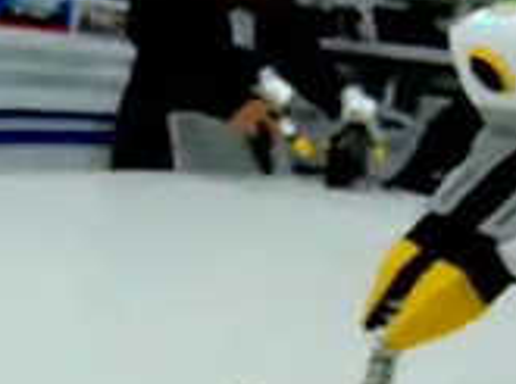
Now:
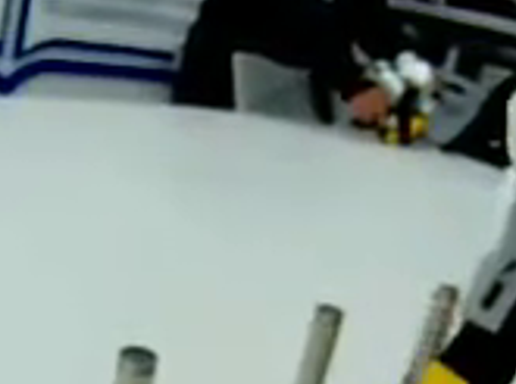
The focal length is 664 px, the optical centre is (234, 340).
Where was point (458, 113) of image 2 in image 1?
[399, 149]
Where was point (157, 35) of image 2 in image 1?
[95, 98]
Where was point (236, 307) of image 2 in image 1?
out of view
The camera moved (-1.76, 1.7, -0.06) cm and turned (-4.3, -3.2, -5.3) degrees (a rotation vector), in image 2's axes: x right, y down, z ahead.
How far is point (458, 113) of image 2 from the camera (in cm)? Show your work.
Match in image 1: (399, 149)
Lens distortion: too large to triangulate
Depth ≈ 245.6 cm
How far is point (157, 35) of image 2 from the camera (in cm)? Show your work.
Match in image 1: (95, 98)
Lens distortion: too large to triangulate
Depth ≈ 246.3 cm
